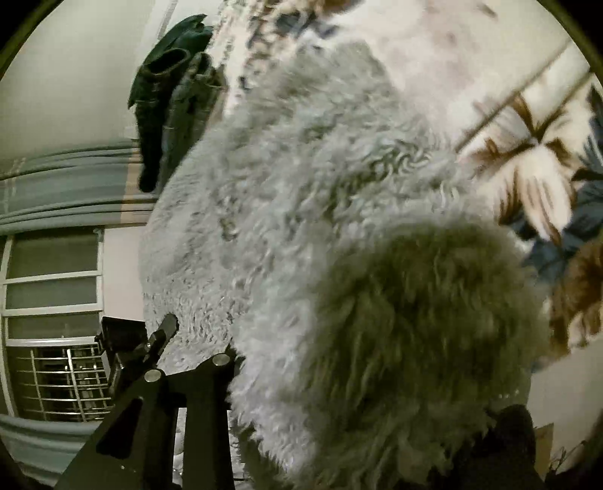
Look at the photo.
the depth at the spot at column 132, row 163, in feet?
4.9 feet
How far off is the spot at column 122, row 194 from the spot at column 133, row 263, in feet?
1.9 feet
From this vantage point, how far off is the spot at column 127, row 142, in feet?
4.8 feet
